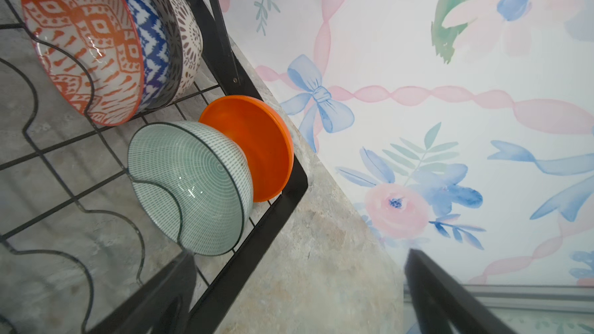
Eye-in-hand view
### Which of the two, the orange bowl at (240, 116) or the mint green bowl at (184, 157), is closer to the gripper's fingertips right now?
the mint green bowl

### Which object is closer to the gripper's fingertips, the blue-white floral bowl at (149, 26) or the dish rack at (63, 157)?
the blue-white floral bowl

